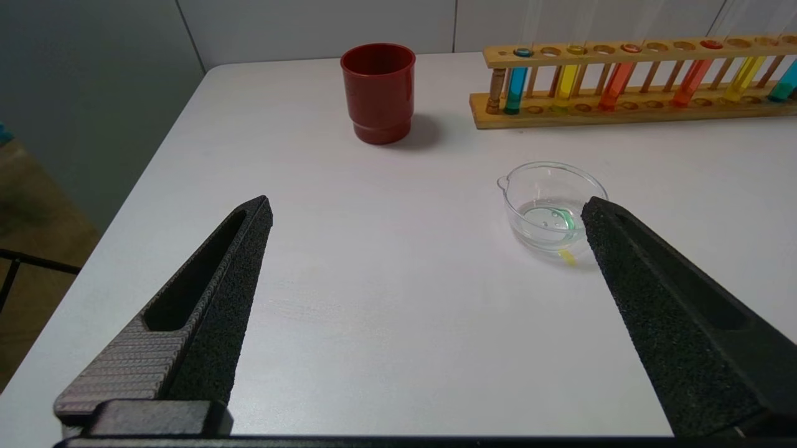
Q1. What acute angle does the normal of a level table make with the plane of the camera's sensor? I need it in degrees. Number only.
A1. 48

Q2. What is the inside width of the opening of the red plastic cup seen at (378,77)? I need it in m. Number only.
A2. 0.075

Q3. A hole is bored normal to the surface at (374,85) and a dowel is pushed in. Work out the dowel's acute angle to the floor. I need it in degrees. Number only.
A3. 2

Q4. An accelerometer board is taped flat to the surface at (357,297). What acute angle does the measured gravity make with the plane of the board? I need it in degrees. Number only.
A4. 90

